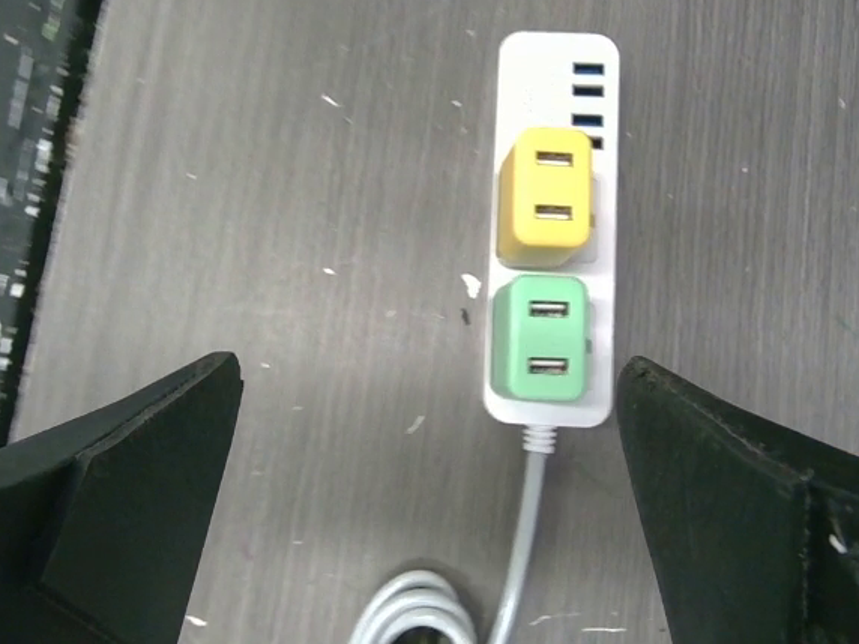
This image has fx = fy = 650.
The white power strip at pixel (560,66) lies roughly 166mm from the fingertips.
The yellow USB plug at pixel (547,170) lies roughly 93mm from the fingertips.
